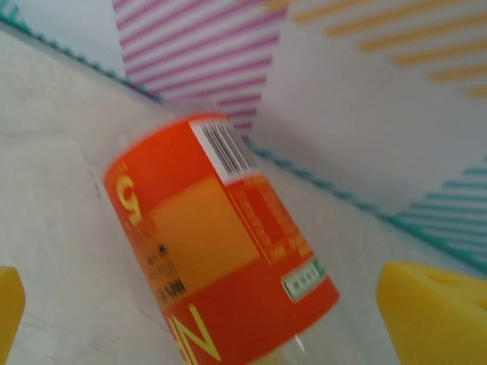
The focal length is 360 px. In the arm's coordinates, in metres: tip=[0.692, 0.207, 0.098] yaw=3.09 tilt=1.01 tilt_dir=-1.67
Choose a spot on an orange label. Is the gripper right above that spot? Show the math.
Orange label: at (238, 281)
Spot straight below the gripper: (194, 293)
Gap right in the image ≈ 0.013 m
Gap up in the image ≈ 0.003 m
Image right, in the arm's axes = (cos(yaw), sin(yaw)) = (cos(3.09), sin(3.09)) = (-0.999, 0.052)
Image up, in the arm's axes = (-sin(yaw), cos(yaw)) = (-0.052, -0.999)
Move = gap right × image right + gap up × image up = 0.013 × (-0.999, 0.052) + 0.003 × (-0.052, -0.999) = (-0.013, -0.002) m
Goal = tip + move = (0.692, 0.207) + (-0.013, -0.002) = (0.679, 0.205) m
Length of the move = √((-0.013)² + (-0.002)²) = 0.013 m
Lined up (within 0.02 m)? 0.013 < 0.02, so yes
